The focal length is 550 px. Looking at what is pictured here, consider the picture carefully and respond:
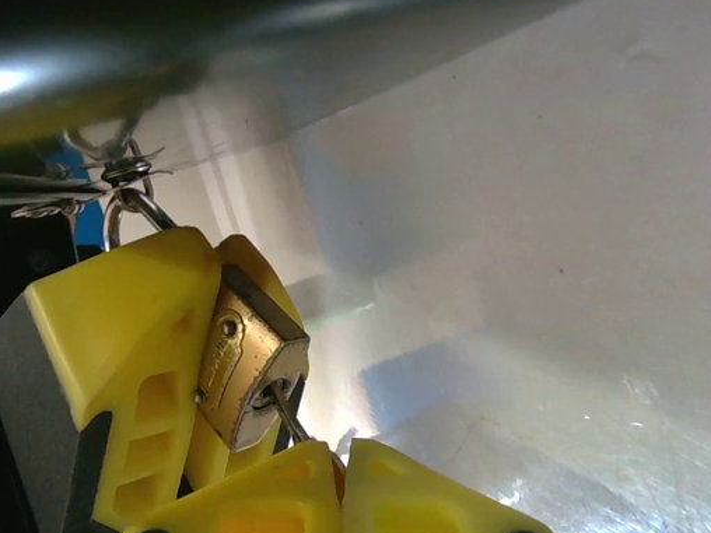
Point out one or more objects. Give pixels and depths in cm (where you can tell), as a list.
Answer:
- thin silver key (289, 418)
- small brass padlock (248, 365): 10.5 cm

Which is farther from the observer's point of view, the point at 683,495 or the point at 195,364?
the point at 195,364

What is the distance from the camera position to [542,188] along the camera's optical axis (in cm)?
7.8

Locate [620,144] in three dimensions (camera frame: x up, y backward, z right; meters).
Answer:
(0.014, -0.063, 0.030)

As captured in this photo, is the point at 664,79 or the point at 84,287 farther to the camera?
the point at 84,287

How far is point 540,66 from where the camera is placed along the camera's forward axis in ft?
0.23

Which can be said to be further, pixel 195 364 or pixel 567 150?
pixel 195 364

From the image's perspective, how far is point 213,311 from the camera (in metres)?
0.11

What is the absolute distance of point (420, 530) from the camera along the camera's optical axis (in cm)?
7.3

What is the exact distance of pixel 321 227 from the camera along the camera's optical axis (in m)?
0.20

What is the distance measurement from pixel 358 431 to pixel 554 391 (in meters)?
0.18

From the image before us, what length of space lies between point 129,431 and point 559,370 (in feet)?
0.26

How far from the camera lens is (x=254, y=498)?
2.79 inches

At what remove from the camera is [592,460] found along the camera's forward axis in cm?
8.9

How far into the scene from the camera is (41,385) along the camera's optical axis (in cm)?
10.4

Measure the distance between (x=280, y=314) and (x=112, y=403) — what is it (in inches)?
1.39

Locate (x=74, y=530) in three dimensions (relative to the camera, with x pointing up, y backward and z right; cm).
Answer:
(-5.2, -10.4, -5.5)
